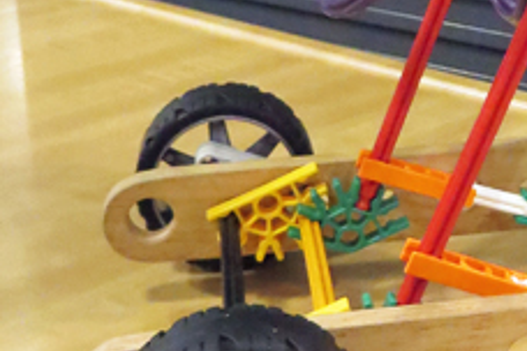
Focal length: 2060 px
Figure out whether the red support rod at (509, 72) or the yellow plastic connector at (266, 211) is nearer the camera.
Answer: The red support rod
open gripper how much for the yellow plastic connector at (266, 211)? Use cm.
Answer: 3.1 centimetres
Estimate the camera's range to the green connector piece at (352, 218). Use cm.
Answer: 64.4 centimetres
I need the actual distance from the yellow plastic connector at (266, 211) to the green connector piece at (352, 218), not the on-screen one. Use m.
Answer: 0.027 metres
